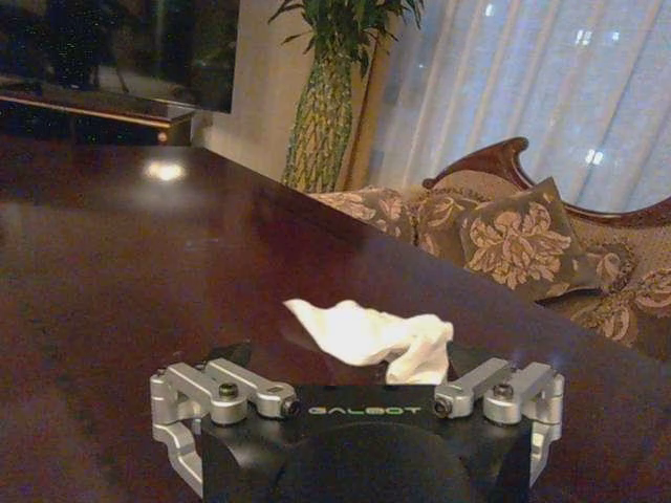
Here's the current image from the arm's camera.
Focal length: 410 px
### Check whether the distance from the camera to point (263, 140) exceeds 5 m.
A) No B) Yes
A

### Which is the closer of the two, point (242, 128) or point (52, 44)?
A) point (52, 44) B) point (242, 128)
A

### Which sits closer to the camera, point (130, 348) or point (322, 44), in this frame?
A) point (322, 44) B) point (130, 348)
B

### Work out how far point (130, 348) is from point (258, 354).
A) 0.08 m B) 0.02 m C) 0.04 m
A

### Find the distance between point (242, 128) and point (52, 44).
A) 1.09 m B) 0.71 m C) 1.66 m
A

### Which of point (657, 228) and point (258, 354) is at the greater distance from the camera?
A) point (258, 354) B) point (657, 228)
B

